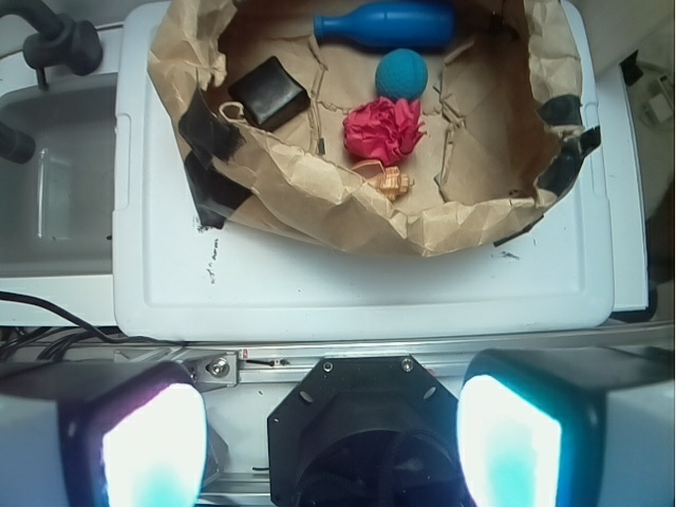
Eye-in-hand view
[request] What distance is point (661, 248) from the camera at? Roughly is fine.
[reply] 27 cm
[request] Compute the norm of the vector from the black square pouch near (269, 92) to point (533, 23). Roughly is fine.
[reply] 18 cm
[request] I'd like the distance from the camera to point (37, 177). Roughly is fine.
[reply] 29 cm
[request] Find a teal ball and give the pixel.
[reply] (401, 74)
